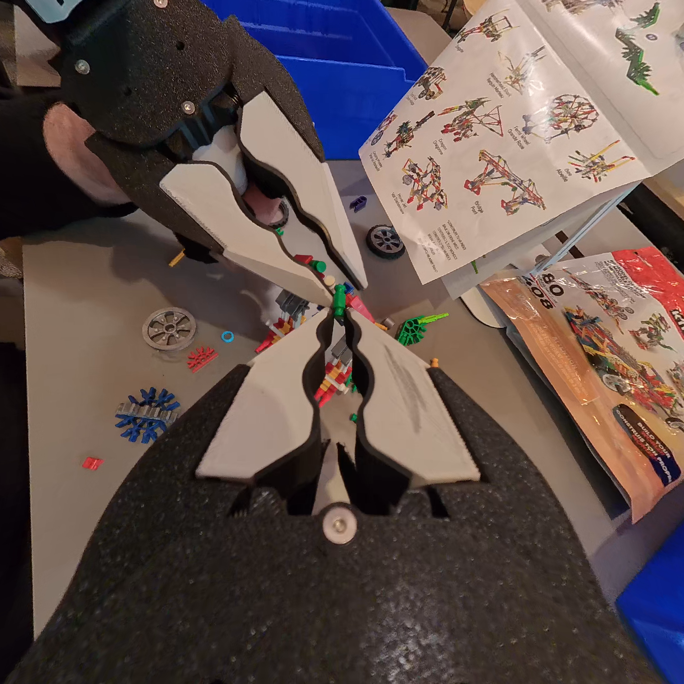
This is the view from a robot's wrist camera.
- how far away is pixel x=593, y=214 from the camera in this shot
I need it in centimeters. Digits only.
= 24.2
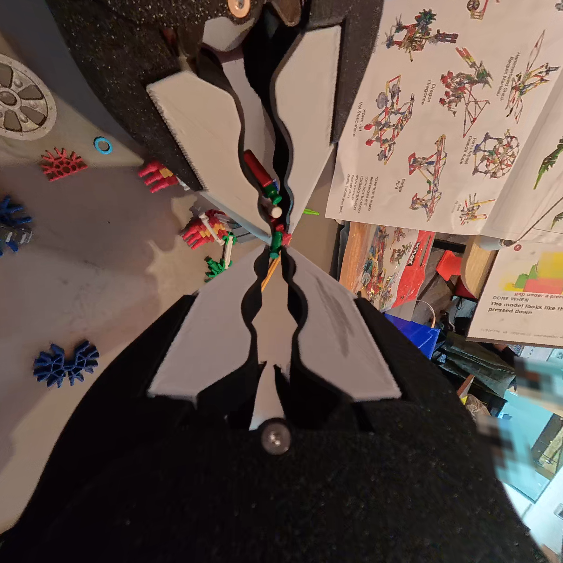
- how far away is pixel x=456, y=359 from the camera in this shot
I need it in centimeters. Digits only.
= 351.3
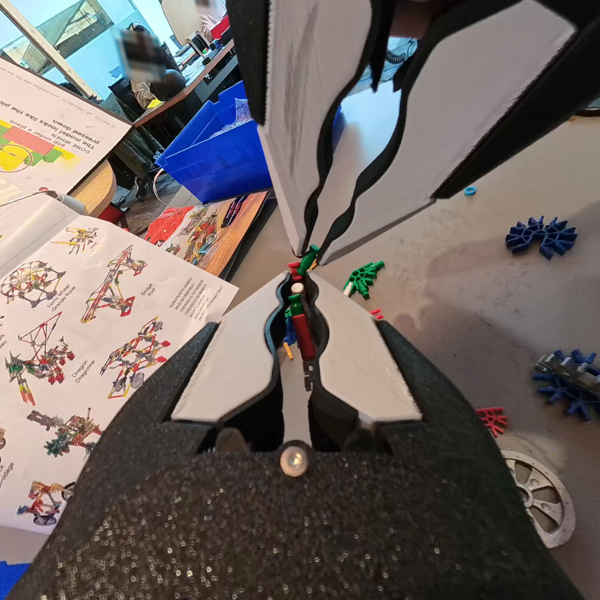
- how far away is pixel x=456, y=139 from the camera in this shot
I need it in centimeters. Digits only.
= 6.8
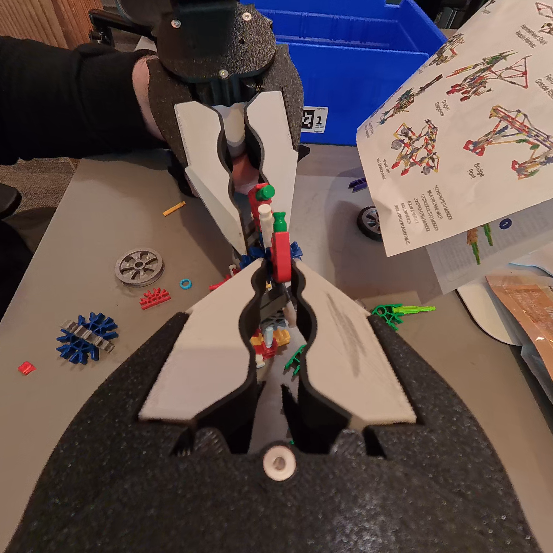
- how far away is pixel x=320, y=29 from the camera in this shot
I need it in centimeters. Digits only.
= 41.9
